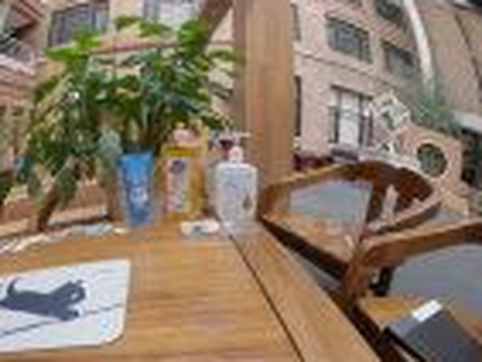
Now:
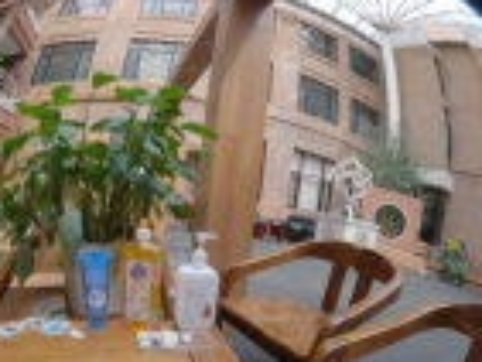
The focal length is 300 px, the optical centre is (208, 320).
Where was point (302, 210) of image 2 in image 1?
[343, 144]
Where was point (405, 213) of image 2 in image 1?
[445, 153]
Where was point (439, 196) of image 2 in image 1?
[477, 140]
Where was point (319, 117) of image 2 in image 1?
[352, 56]
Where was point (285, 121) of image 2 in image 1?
[318, 59]
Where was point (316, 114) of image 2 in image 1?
[348, 53]
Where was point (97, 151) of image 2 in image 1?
[129, 83]
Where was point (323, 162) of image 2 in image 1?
[360, 98]
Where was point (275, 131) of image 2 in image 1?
[308, 68]
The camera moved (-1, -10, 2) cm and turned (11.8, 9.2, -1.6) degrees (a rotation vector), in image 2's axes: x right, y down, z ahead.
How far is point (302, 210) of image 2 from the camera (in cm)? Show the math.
In image 1: (343, 144)
Lens distortion: too large to triangulate
Depth by eye ≈ 727.0 cm
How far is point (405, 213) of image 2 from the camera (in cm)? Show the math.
In image 1: (445, 153)
Lens distortion: too large to triangulate
Depth by eye ≈ 542.5 cm
